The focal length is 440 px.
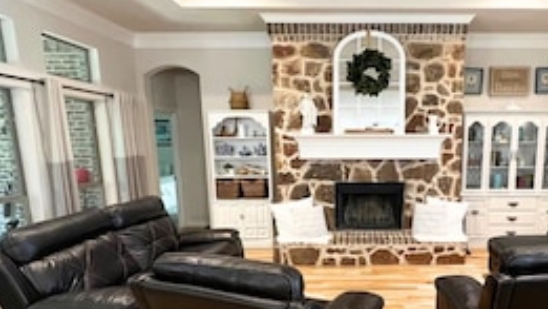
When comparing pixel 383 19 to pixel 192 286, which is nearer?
pixel 192 286

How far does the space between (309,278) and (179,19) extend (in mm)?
3256

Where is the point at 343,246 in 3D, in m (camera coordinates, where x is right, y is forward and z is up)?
(0.89, 5.03, -1.11)

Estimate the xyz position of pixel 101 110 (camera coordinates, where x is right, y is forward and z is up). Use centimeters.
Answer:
(-178, 562, 42)

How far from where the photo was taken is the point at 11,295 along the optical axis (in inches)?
113

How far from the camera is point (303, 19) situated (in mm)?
5277

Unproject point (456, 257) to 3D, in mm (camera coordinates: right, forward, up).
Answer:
(2211, 4767, -1222)

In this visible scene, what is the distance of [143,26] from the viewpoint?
6.02m

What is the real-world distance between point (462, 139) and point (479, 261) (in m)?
1.54

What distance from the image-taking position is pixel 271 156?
19.7 feet

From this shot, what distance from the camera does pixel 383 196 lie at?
18.0ft

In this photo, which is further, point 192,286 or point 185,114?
point 185,114

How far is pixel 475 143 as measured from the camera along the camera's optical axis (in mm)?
5371

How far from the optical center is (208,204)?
22.5ft

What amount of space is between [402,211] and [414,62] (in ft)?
6.06

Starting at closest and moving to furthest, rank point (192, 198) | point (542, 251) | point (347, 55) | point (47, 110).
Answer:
point (542, 251), point (47, 110), point (347, 55), point (192, 198)

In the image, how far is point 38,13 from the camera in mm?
4820

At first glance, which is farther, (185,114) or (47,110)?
(185,114)

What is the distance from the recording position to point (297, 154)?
562 centimetres

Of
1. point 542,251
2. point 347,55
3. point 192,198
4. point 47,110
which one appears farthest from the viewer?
point 192,198

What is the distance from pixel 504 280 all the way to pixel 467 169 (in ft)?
12.7

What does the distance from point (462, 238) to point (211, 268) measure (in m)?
3.79

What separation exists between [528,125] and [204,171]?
481cm
